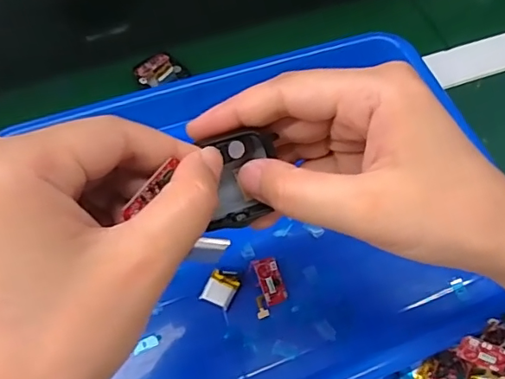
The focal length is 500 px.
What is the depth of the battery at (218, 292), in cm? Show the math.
Opposite edges: (230, 271), (213, 306)
Real size ≈ 2.4 cm
Size in pixels = √((230 − 213)² + (306 − 271)²) = 39 px
Depth = focal length × real size ÷ size in pixels = 500 × 2.4 ÷ 39 = 30.8 cm
